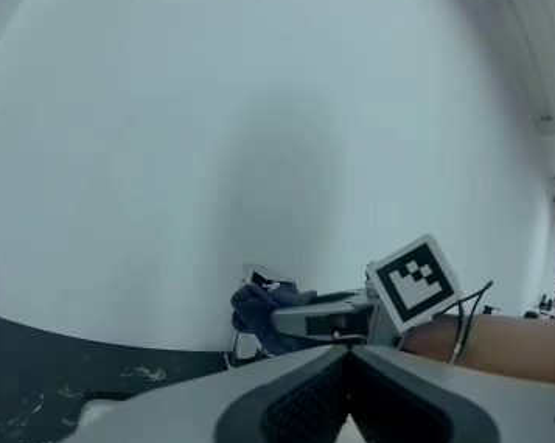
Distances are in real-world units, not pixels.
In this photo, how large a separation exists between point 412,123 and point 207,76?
0.55 m

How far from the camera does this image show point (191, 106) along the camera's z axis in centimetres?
37.4

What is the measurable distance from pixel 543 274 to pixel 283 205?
4.04 metres

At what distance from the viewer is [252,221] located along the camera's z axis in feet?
1.41

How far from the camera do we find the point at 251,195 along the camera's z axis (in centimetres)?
42.4

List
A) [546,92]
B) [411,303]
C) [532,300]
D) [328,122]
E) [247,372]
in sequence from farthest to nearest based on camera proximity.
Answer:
[532,300]
[546,92]
[328,122]
[411,303]
[247,372]

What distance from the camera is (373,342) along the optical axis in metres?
0.18

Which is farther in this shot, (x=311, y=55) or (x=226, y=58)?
(x=311, y=55)

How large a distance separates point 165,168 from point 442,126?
812mm

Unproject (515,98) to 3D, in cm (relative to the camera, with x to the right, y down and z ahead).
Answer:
(164.8, -94.9, 102.9)

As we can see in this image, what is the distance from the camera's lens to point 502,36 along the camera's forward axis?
3.209 ft

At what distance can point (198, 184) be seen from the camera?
390 millimetres

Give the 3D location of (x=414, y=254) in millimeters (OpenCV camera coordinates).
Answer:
(112, 28, 171)

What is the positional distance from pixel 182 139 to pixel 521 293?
2.63 meters

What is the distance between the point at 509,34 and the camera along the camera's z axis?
3.081ft

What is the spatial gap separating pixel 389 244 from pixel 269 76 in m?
0.49

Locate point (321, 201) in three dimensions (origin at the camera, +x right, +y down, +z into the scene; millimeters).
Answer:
(88, -42, 478)

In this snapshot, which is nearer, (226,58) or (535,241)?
(226,58)

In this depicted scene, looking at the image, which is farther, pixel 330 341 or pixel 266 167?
pixel 266 167

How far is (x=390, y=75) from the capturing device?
532mm

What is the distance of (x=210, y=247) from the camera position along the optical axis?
0.40 meters

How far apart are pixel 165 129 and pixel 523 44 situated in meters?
2.42

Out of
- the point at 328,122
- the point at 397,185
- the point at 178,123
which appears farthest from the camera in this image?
the point at 397,185
